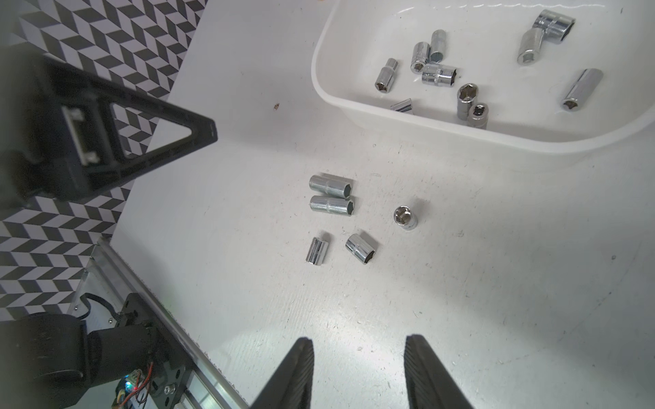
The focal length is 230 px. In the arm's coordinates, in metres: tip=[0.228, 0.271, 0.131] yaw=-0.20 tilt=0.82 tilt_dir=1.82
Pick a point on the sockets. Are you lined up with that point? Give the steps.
Sockets: at (331, 198)
Going straight down, the gripper lands at: (400, 308)
Gap right in the picture ≈ -0.064 m
Gap up in the picture ≈ 0.097 m
Picture right, in the arm's axes = (cos(yaw), sin(yaw)) = (cos(-0.20), sin(-0.20)) = (0.980, -0.199)
Picture up, in the arm's axes = (-sin(yaw), cos(yaw)) = (0.199, 0.980)
Move = gap right · picture right + gap up · picture up = -0.064 · (0.980, -0.199) + 0.097 · (0.199, 0.980) = (-0.043, 0.108) m
Goal = tip + move = (0.228, 0.271) + (-0.043, 0.108) = (0.185, 0.379) m
Distance to move = √((-0.043)² + 0.108²) = 0.116 m
Lined up (within 0.02 m)? 0.116 ≥ 0.02, so no
